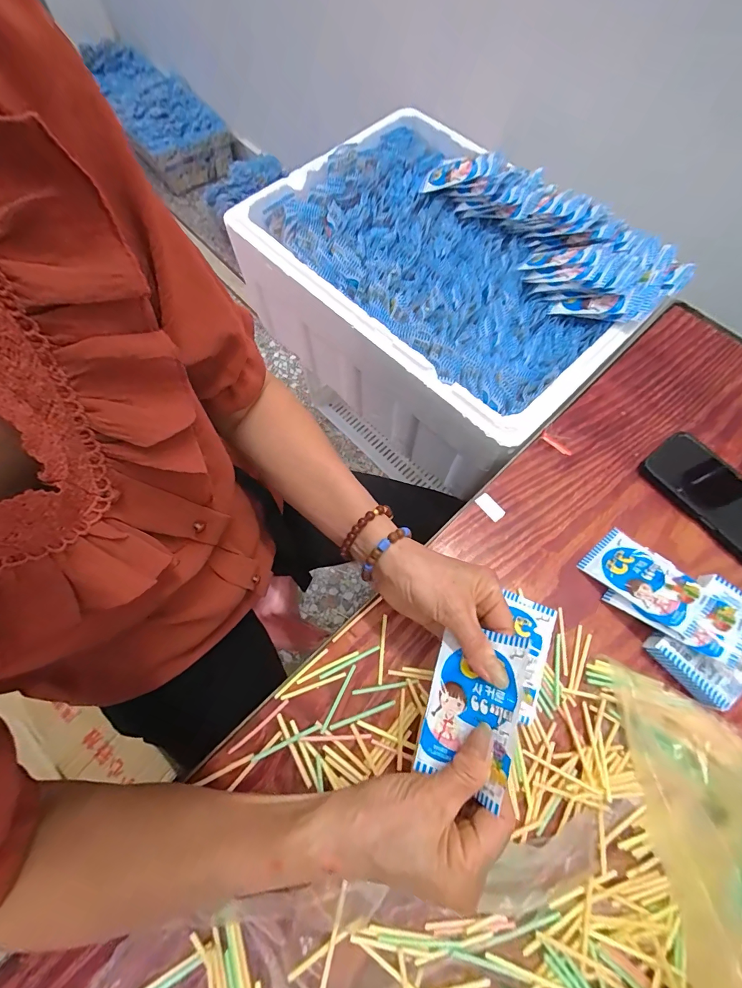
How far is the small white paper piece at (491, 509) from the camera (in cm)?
41.7
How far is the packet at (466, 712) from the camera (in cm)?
26.4
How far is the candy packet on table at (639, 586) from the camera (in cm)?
37.2
